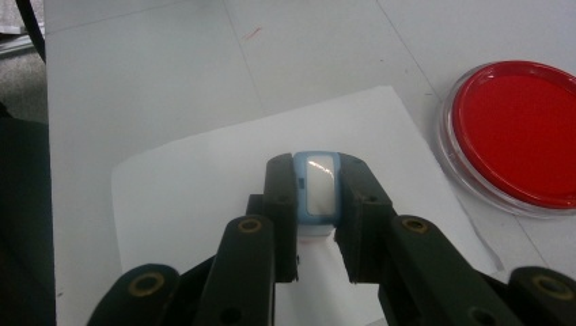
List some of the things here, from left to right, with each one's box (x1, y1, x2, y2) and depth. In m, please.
1. white paper sheet: [113, 87, 496, 326], 0.135 m
2. red round lid container: [440, 61, 576, 217], 0.136 m

